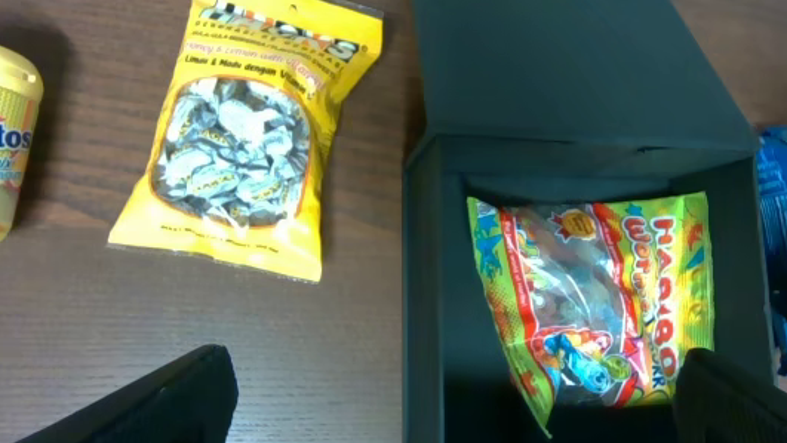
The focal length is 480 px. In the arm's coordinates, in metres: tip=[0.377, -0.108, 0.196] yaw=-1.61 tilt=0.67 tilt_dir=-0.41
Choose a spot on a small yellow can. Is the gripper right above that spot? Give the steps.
Small yellow can: at (8, 83)
Going straight down, the gripper lands at: (356, 311)
Error right in the picture ~ -0.167 m
Error up in the picture ~ 0.108 m
Picture right, in the arm's axes = (cos(yaw), sin(yaw)) = (cos(-1.61), sin(-1.61)) = (-0.039, -0.999)
Picture up, in the arm's axes = (-sin(yaw), cos(yaw)) = (0.999, -0.039)
Move = error right * picture right + error up * picture up = -0.167 * (-0.039, -0.999) + 0.108 * (0.999, -0.039) = (0.114, 0.163) m
New position = tip + move = (0.377, -0.108) + (0.114, 0.163) = (0.491, 0.055) m
Distance to move = sqrt(0.114**2 + 0.163**2) = 0.199 m
Lined up (within 0.02 m)? 0.199 >= 0.02, so no
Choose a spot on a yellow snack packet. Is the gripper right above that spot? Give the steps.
Yellow snack packet: at (280, 46)
Going straight down, the gripper lands at: (356, 311)
Error right in the picture ~ -0.050 m
Error up in the picture ~ 0.143 m
Picture right, in the arm's axes = (cos(yaw), sin(yaw)) = (cos(-1.61), sin(-1.61)) = (-0.039, -0.999)
Picture up, in the arm's axes = (-sin(yaw), cos(yaw)) = (0.999, -0.039)
Move = error right * picture right + error up * picture up = -0.050 * (-0.039, -0.999) + 0.143 * (0.999, -0.039) = (0.145, 0.044) m
New position = tip + move = (0.377, -0.108) + (0.145, 0.044) = (0.522, -0.064) m
Distance to move = sqrt(0.145**2 + 0.044**2) = 0.152 m
Lined up (within 0.02 m)? 0.152 >= 0.02, so no
